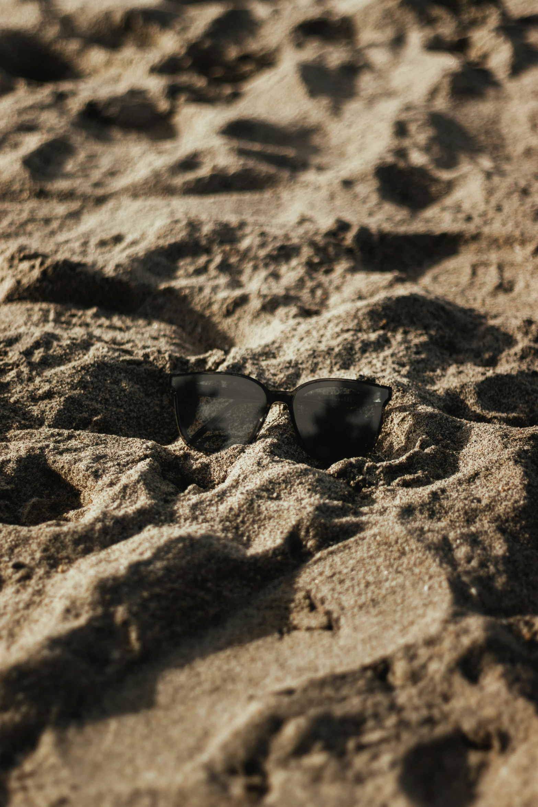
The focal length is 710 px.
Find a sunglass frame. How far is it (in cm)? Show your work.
Pixel: (272, 400)
Opposite edges: (173, 402), (388, 402)
Size in the image = 388 − 173 = 215 px
Real size ≈ 14.3 cm
Distance from the camera = focal length × real size / size in the image = 710 × 14.3 / 215 = 47.2 cm
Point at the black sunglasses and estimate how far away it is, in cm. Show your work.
Pixel: (307, 404)
Opposite edges: (175, 406), (381, 419)
Size in the image = √((381 − 175)² + (419 − 406)²) = 206 px
Real size ≈ 13.7 cm
Distance from the camera = focal length × real size / size in the image = 710 × 13.7 / 206 = 47.2 cm
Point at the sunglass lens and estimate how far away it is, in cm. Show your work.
Pixel: (339, 418)
Opposite edges: (297, 427), (382, 408)
Size in the image = √((382 − 297)² + (427 − 408)²) = 87 px
Real size ≈ 5.7 cm
Distance from the camera = focal length × real size / size in the image = 710 × 5.7 / 87 = 46.5 cm
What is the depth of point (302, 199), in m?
0.695
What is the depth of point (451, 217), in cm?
66.8
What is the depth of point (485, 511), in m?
0.401
